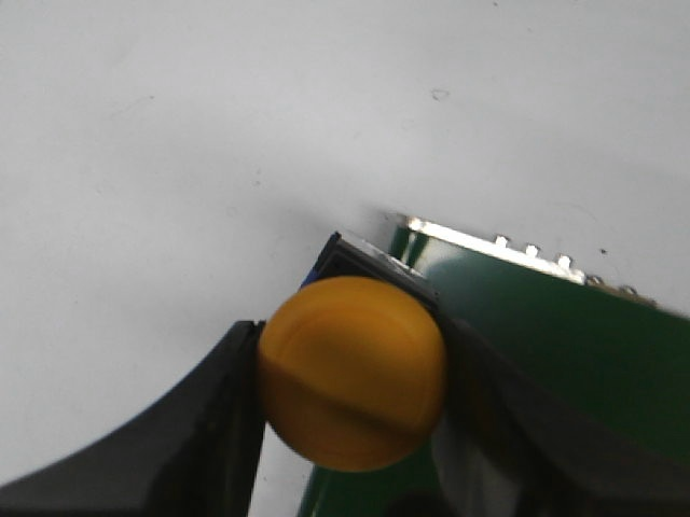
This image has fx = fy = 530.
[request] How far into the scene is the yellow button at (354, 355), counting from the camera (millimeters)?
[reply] 107 mm
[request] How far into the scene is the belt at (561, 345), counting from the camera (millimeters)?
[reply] 221 mm
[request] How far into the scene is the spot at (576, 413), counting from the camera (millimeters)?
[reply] 80 mm
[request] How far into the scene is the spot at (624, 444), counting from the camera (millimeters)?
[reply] 71 mm
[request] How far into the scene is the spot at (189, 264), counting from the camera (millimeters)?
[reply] 284 mm
